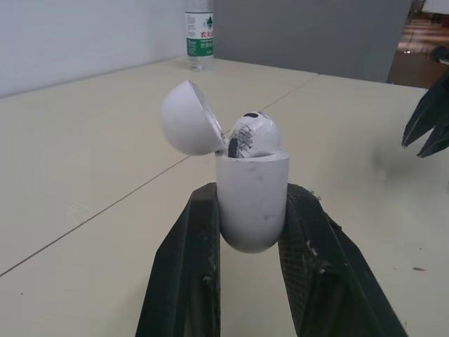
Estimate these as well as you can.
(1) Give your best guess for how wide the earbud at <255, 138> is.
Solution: Roughly 1.3 centimeters
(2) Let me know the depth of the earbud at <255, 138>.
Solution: Roughly 7.2 centimeters
